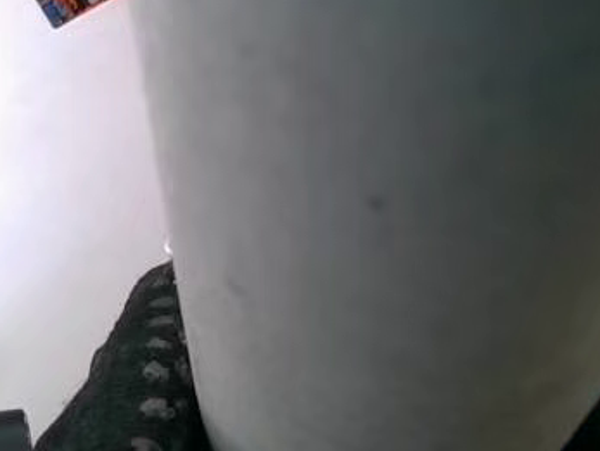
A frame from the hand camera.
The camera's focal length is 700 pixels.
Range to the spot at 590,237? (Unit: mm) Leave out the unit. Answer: 45
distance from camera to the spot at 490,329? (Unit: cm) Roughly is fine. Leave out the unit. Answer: 5
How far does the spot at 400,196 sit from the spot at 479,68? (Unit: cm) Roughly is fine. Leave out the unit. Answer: 1
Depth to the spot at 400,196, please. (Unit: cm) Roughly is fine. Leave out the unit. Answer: 4
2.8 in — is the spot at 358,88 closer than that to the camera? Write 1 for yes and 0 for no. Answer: 1
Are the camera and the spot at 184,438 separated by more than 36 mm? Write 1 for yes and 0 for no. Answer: 1
